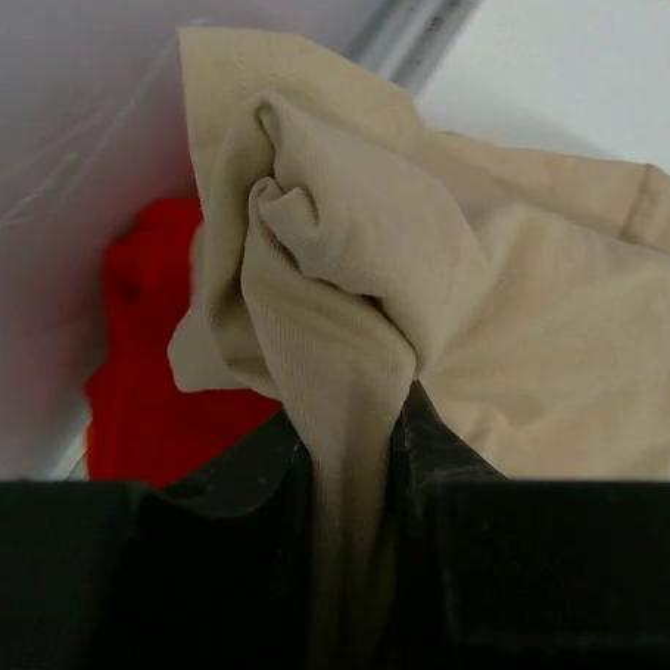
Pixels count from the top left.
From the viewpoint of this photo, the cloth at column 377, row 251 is 4.5 inches away.
